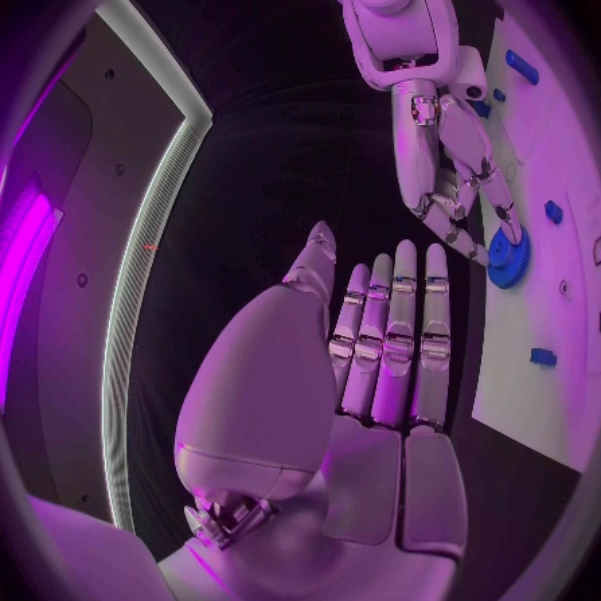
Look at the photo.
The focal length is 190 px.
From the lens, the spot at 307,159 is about 76.1 centimeters away.
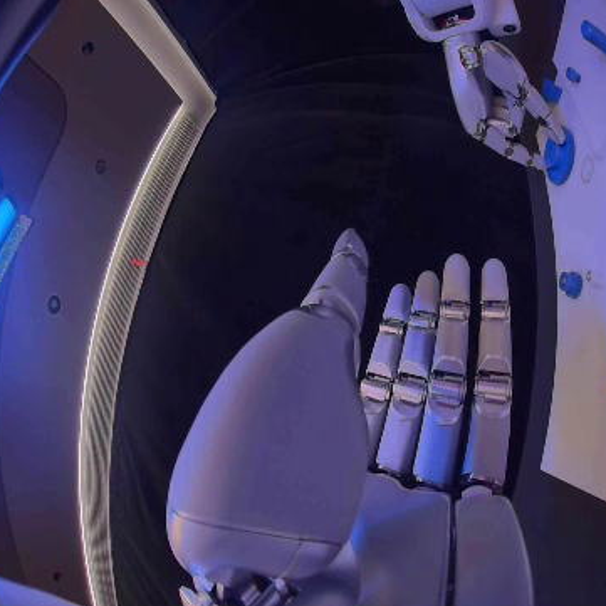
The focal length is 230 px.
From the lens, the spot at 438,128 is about 67.7 centimeters away.
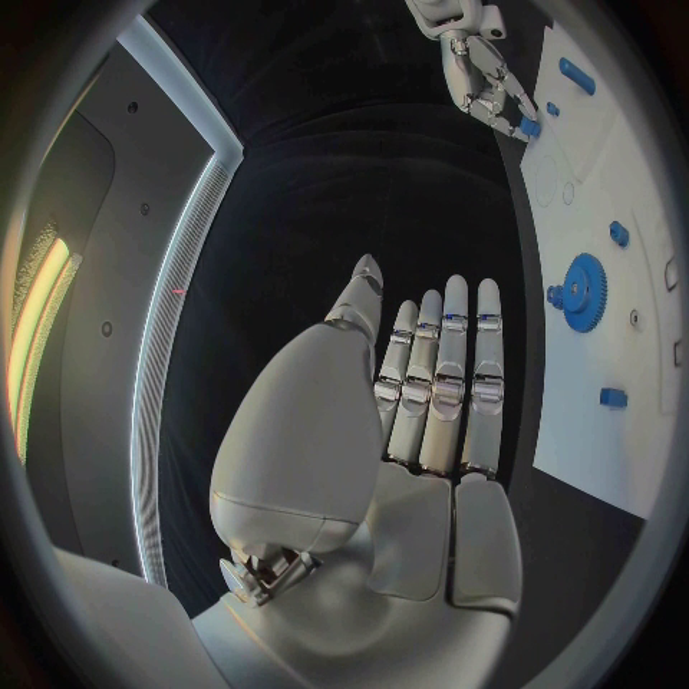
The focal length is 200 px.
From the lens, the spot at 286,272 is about 73.1 centimeters away.
